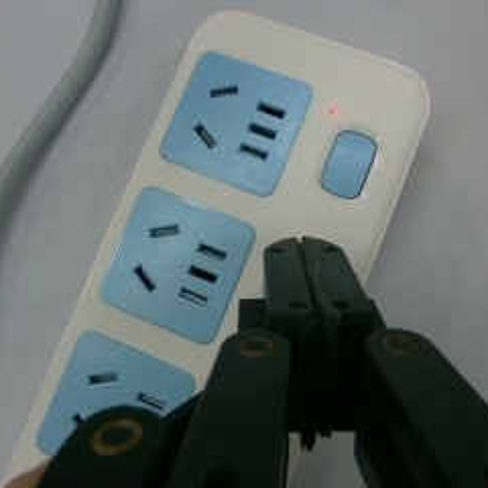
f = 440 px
> Report x, y, z in cm for the power strip, relative to the camera, with axes x right, y down, z forward.
[0.3, -2.4, 12.6]
> Compute the position of the switch relative to the camera in cm. Axis convention: x right, y down, z forward.
[2.5, -2.6, 12.5]
